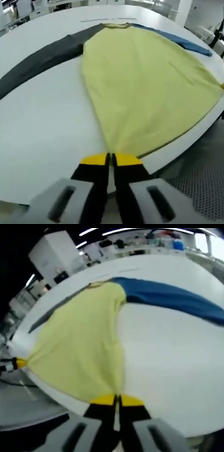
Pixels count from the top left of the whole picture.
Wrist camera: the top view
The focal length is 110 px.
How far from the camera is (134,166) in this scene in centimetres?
8.5

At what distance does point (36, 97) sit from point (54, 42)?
22.4 centimetres

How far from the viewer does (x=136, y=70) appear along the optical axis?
8.54 inches

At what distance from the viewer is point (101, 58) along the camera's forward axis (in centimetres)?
22.9

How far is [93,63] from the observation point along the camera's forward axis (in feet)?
0.71

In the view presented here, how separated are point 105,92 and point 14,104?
191mm

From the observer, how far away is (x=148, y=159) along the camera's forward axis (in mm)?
141

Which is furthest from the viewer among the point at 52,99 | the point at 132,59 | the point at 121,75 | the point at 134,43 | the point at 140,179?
the point at 134,43

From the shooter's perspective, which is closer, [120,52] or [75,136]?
[75,136]

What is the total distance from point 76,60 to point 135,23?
0.39 m

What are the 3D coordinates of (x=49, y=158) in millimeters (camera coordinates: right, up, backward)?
(-86, -66, -132)

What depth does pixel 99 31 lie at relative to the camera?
1.020ft

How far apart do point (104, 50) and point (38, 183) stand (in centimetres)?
29.7

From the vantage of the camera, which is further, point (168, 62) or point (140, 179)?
point (168, 62)

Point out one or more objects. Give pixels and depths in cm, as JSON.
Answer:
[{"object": "white counter", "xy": [35, 135], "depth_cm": 14.4}]

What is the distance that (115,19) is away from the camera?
403 millimetres

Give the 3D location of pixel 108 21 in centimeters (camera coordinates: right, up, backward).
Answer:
(-1.4, 40.0, -38.4)

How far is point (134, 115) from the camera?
168 mm
